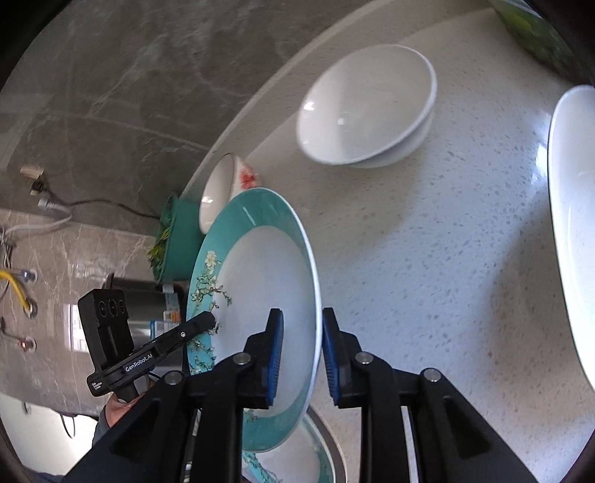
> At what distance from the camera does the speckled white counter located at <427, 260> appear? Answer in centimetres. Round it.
14 centimetres.
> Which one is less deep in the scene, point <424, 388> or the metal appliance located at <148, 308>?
Point <424, 388>.
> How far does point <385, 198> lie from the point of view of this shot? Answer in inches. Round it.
7 inches.
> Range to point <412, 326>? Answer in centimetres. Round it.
14 centimetres.
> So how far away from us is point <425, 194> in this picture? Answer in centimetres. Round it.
15 centimetres.
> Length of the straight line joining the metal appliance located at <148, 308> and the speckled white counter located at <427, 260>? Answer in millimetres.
430 millimetres.
